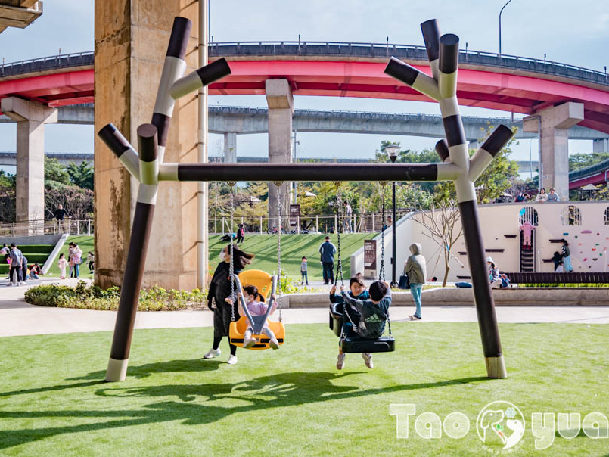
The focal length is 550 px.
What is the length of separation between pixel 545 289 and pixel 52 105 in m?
43.7

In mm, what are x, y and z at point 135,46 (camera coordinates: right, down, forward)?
(-4621, -4960, 15073)

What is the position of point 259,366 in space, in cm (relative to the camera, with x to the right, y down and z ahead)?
(-60, 187, 749)

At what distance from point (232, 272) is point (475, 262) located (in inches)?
121

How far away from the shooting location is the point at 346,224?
3939cm

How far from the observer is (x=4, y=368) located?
737cm

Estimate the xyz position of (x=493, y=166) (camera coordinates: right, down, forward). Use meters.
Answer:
(13.83, -4.51, 40.59)

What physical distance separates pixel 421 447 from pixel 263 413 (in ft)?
5.26

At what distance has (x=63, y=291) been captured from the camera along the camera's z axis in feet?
53.2

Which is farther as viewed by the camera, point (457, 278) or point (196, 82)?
point (457, 278)

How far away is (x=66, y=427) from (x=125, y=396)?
3.39 feet

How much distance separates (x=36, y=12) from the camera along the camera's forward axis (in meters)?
34.7

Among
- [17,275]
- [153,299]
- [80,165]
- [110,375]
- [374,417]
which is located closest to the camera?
[374,417]

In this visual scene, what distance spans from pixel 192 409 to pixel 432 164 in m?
3.61

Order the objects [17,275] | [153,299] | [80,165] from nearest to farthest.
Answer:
[153,299] < [17,275] < [80,165]

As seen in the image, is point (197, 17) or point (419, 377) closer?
point (419, 377)

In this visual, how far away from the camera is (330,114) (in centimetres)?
6018

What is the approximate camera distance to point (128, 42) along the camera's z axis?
15072 mm

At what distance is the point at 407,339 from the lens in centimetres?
989

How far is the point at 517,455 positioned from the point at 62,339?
8.12 meters

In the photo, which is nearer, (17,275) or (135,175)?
(135,175)

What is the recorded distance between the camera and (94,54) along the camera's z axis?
16.3 m

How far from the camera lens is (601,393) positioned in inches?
237
